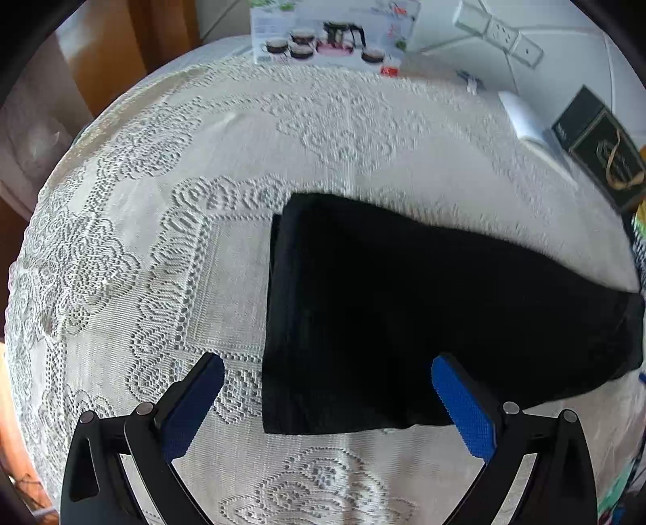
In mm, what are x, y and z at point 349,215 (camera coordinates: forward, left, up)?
(158, -15, 44)

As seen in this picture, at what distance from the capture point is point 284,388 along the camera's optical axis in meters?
0.127

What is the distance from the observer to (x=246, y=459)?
11.7 centimetres

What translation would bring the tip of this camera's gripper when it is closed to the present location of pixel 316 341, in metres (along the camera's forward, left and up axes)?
(0.001, 0.006, 0.003)

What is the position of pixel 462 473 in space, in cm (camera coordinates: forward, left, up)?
(12.0, -9.9, -14.1)

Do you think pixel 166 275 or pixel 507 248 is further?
pixel 507 248

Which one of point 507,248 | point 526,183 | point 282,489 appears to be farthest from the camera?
point 526,183

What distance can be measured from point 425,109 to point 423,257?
0.698 feet

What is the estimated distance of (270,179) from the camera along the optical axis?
17.6 centimetres

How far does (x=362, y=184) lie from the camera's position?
0.181 m

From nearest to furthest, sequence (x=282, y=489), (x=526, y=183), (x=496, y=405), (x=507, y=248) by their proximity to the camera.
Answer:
(x=496, y=405) → (x=282, y=489) → (x=507, y=248) → (x=526, y=183)

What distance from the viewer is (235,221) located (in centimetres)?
16.3

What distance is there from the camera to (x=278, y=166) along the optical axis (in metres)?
0.181

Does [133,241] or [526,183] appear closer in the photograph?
[133,241]

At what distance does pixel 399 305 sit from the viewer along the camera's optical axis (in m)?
0.147

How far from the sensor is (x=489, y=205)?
191 mm

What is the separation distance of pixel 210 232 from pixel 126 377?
0.123 m

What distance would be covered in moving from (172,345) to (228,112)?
23.0 centimetres

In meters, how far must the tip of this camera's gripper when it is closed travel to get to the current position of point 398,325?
0.046

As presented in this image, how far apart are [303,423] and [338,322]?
0.201 ft

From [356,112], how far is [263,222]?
0.160 metres

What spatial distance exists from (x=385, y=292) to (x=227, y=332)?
0.100 metres

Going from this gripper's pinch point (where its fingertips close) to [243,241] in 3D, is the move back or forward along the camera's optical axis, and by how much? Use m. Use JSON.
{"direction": "forward", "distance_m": 0.028}

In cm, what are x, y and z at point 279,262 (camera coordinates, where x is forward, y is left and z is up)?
(14.5, 2.8, 1.2)

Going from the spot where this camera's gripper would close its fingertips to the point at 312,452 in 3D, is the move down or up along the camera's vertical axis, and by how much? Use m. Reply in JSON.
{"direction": "down", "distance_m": 0.067}

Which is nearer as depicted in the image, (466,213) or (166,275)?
(166,275)

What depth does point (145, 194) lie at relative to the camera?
16.5cm
